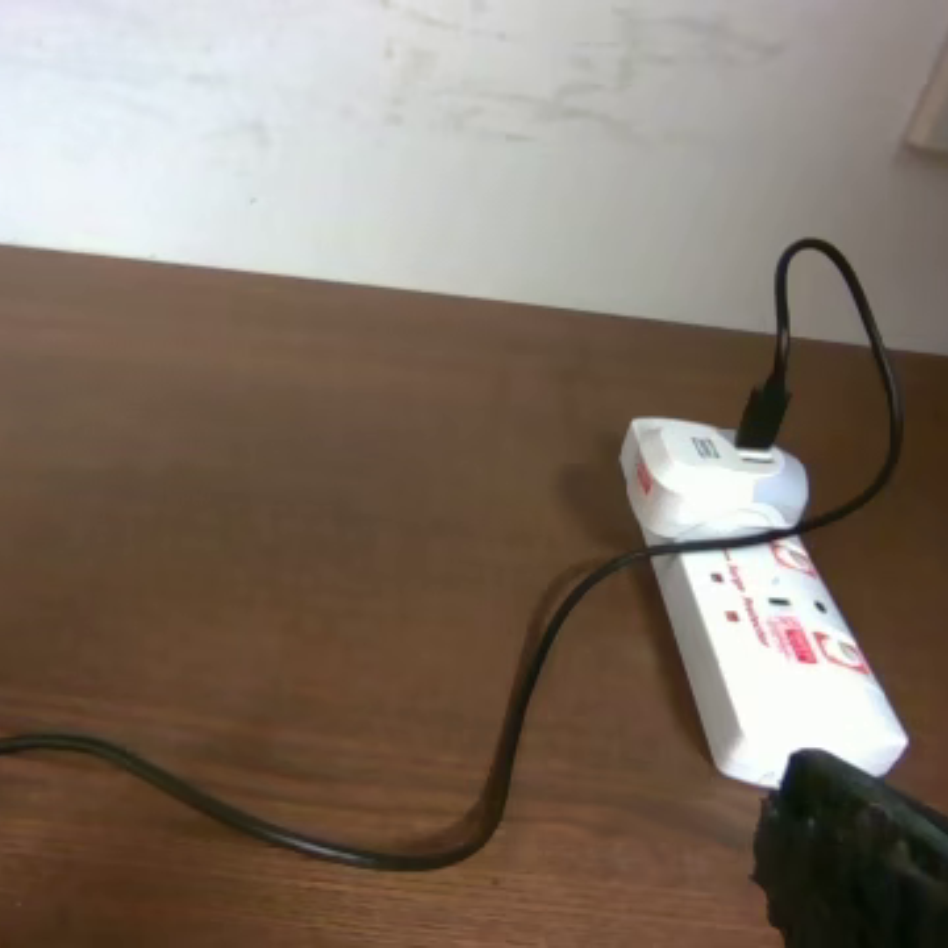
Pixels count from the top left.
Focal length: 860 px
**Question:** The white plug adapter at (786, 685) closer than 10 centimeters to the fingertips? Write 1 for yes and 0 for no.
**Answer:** 0

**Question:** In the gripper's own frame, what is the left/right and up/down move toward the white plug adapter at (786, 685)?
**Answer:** right: 14.6 centimeters / down: 12.3 centimeters

